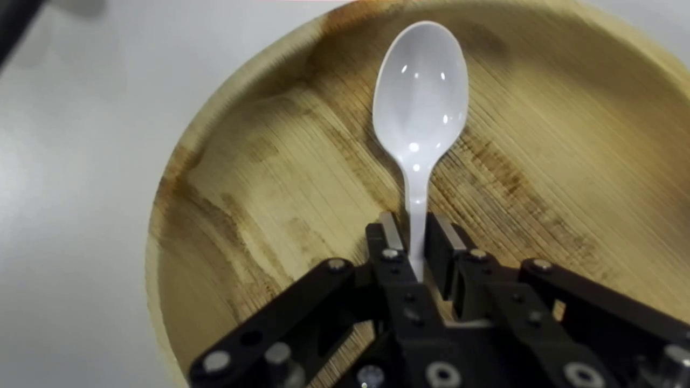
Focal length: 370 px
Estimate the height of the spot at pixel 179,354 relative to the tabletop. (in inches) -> ~0.8 inches
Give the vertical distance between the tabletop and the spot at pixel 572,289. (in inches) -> ~2.6 inches
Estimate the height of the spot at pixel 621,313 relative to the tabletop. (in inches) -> ~3.1 inches
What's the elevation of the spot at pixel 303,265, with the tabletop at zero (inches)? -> ~0.0 inches
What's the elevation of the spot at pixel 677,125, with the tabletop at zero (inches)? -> ~0.6 inches
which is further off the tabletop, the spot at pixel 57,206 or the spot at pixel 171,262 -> the spot at pixel 171,262
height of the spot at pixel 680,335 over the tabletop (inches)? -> ~3.4 inches
